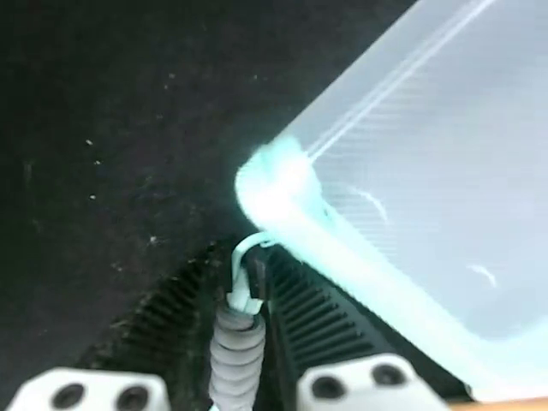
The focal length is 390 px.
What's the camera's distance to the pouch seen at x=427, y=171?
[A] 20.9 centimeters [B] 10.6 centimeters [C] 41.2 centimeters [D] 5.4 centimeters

[B] 10.6 centimeters

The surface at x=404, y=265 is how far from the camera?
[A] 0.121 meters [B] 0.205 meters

[A] 0.121 meters

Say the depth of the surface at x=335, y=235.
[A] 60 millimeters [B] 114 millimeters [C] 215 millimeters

[B] 114 millimeters

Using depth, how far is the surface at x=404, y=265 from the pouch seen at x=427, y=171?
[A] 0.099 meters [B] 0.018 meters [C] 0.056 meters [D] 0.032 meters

[D] 0.032 meters

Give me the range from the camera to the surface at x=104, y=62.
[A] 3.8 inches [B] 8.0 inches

[A] 3.8 inches

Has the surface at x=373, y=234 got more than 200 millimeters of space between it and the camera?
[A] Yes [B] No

[B] No

